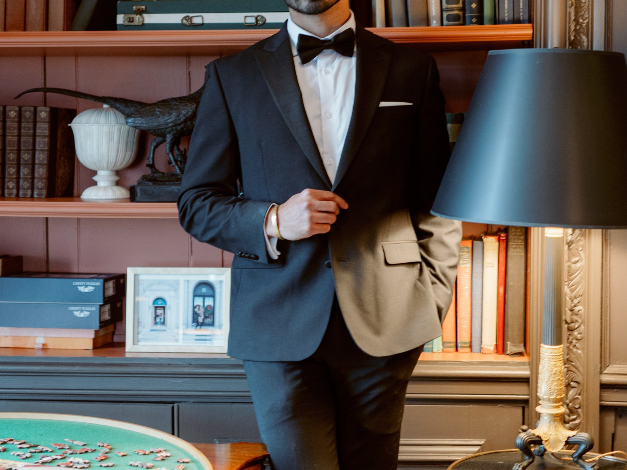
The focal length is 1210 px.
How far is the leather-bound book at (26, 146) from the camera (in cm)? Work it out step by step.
Edges: (28, 105), (25, 198)
Physical span ≈ 23.1 cm
Span in the image = √((28 - 25)² + (198 - 105)²) = 93 px
Distance from the camera = focal length · physical span / span in the image = 1210 · 23.1 / 93 = 300.5 cm
